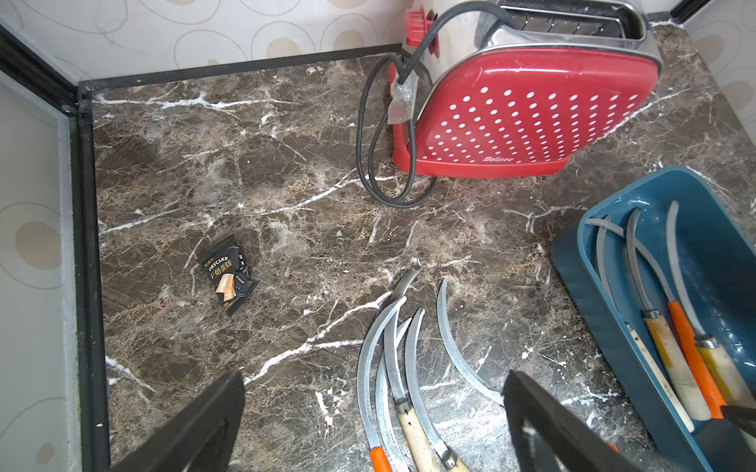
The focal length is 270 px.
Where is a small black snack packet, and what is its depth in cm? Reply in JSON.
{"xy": [224, 264], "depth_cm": 32.2}
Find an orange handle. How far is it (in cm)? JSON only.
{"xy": [683, 327], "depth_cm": 38.5}
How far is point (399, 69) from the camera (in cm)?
26.1
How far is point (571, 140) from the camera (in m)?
0.340
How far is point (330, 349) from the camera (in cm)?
33.5
